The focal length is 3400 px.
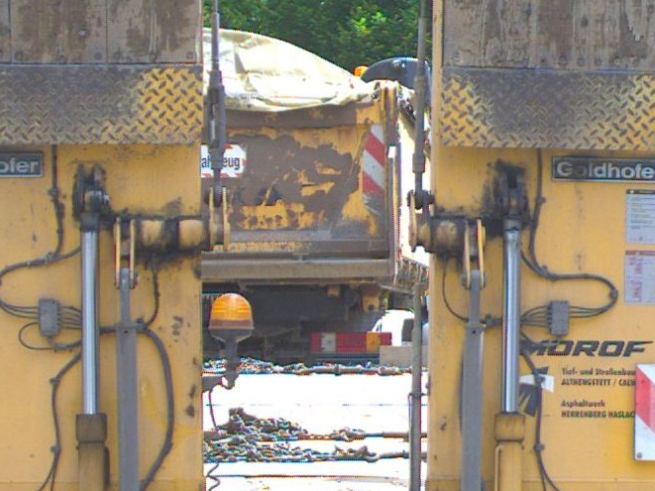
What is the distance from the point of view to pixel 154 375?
9.58 m

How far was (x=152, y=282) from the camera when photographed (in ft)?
31.7

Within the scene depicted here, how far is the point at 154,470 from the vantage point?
379 inches

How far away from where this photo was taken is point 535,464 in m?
9.76

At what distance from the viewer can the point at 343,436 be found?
580 inches

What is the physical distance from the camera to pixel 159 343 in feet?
31.5
